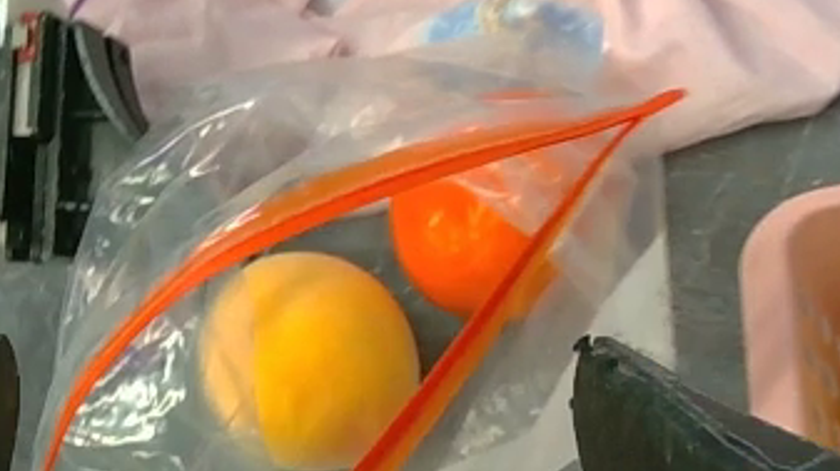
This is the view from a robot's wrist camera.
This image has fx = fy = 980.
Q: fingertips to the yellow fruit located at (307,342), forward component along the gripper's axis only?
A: About 0.098 m.
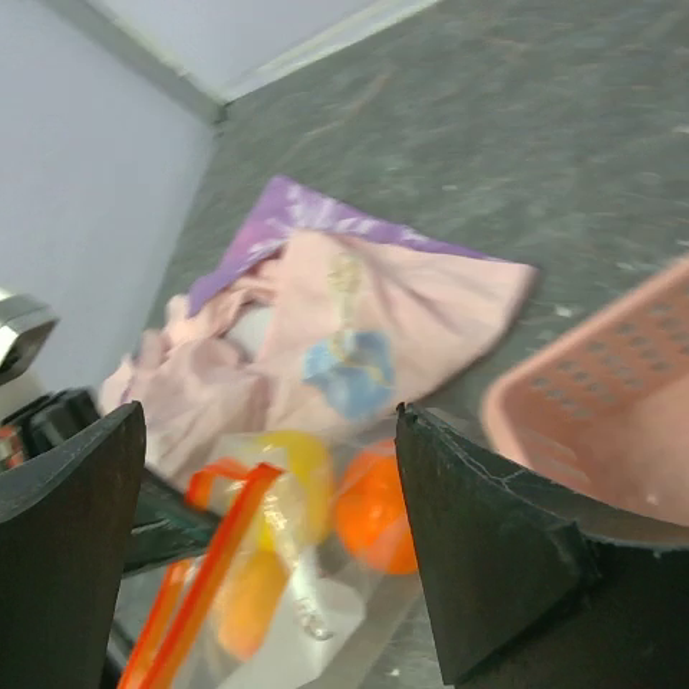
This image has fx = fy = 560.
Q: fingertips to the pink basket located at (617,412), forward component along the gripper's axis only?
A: About 0.079 m.
